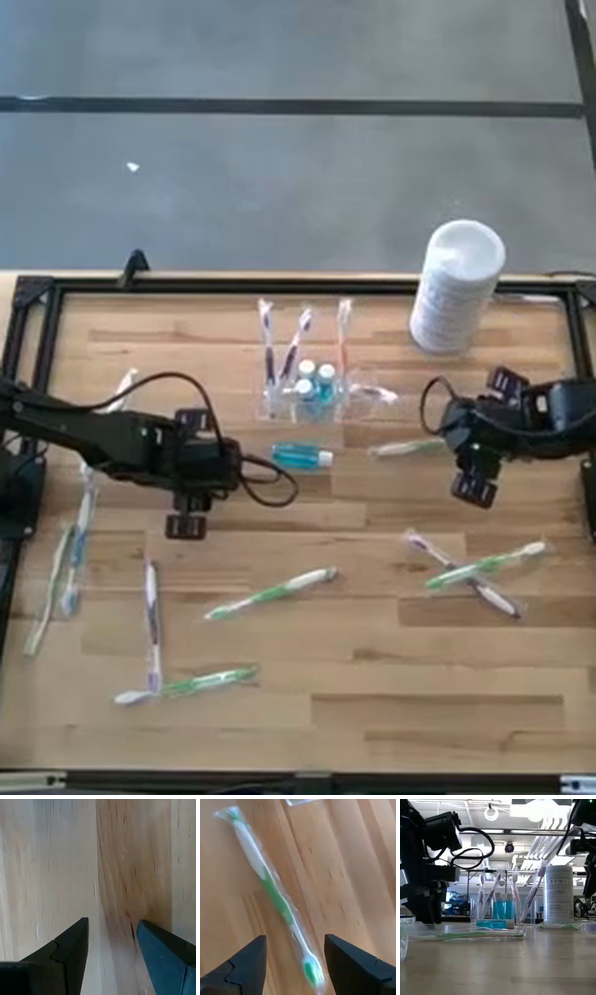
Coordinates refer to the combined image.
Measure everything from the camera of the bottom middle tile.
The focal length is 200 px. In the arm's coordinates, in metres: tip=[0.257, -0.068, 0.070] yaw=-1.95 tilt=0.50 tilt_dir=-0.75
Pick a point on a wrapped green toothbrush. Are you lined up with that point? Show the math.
Wrapped green toothbrush: pixel (275, 898)
Where the gripper would land: (274, 935)
Offset right in the image ≈ 0.001 m
Offset up in the image ≈ 0.037 m
Image right, in the arm's axes = (cos(yaw), sin(yaw)) = (cos(-1.95), sin(-1.95)) = (-0.370, -0.929)
Image up, in the arm's axes = (-sin(yaw), cos(yaw)) = (0.929, -0.370)
Move = offset right * image right + offset up * image up = 0.001 * (-0.370, -0.929) + 0.037 * (0.929, -0.370) = (0.034, -0.015) m
Goal = tip + move = (0.257, -0.068) + (0.034, -0.015) = (0.291, -0.083) m
Length of the move = sqrt(0.034^2 + (-0.015)^2) = 0.037 m
Lined up (within 0.02 m)? 0.037 >= 0.02, so no
